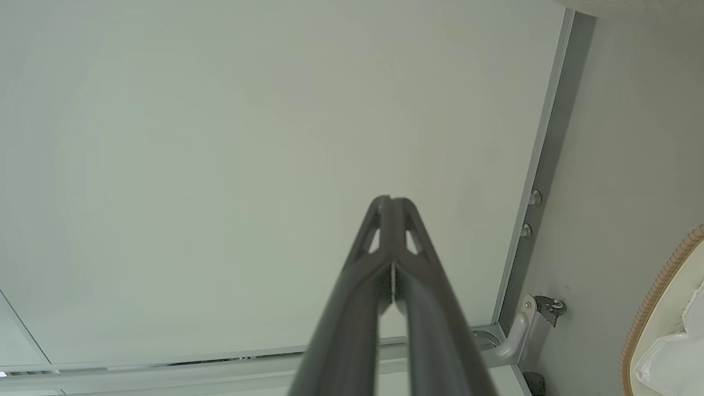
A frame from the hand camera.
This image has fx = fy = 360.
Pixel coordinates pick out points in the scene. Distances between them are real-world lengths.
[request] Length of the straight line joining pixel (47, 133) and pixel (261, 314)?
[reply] Around 23.1 inches.
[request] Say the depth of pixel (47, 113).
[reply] Around 25.6 inches.
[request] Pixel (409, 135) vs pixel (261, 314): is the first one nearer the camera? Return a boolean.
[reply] True
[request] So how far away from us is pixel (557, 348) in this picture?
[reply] Around 33.3 inches.
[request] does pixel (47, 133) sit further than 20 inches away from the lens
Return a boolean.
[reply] True
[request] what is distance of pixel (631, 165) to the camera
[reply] Around 23.4 inches.
